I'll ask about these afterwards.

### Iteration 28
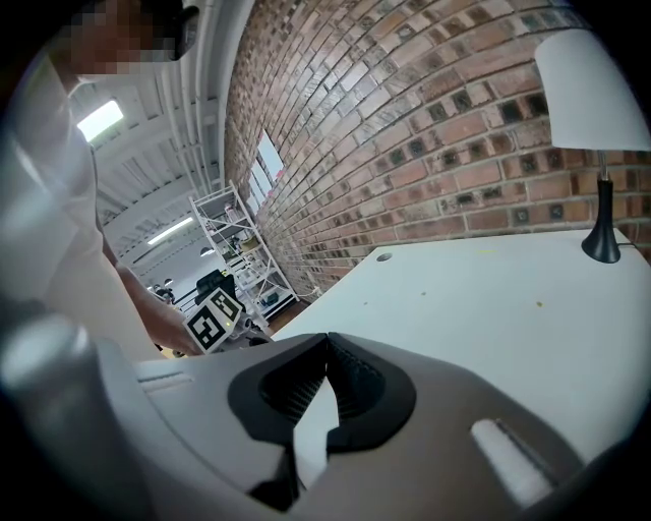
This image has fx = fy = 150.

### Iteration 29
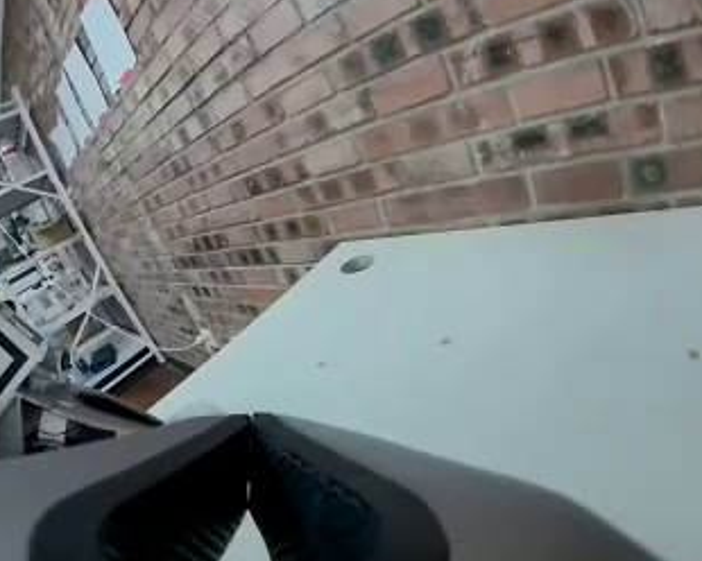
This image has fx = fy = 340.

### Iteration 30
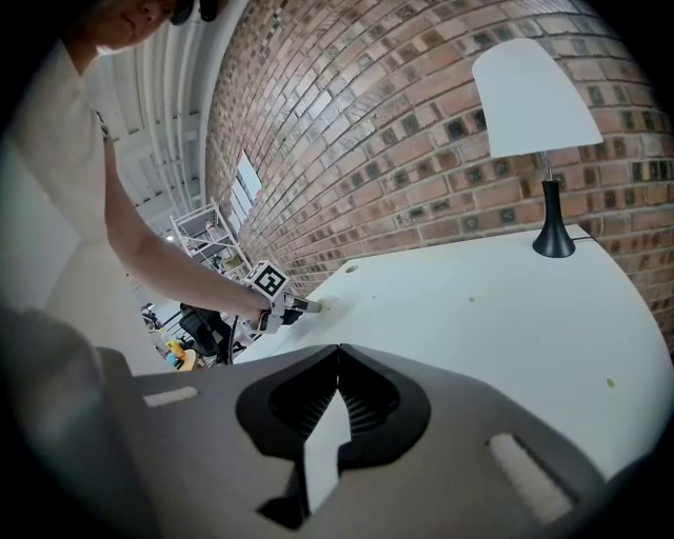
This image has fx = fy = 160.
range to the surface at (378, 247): 0.60 m.
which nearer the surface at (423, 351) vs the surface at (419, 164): The surface at (423, 351).
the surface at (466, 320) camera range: 0.19 m.
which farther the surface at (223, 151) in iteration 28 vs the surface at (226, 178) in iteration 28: The surface at (226, 178) in iteration 28.
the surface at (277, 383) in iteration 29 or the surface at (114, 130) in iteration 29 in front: The surface at (277, 383) in iteration 29.
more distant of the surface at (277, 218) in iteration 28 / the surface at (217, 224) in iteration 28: The surface at (217, 224) in iteration 28.
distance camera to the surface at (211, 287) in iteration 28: 1.42 m.
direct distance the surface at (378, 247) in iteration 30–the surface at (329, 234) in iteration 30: 0.25 m.
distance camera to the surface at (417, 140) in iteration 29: 0.50 m.
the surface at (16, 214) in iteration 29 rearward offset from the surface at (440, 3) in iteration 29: 1.13 m.
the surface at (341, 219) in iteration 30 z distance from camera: 0.64 m.
